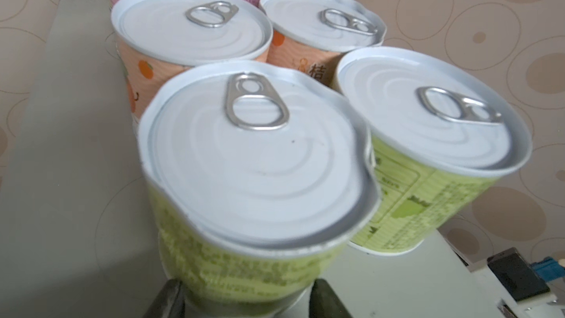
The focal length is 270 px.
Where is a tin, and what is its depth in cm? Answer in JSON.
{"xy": [451, 139], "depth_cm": 9.8}
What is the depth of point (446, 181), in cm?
8.9
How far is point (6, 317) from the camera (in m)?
0.093
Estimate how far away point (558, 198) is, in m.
0.445
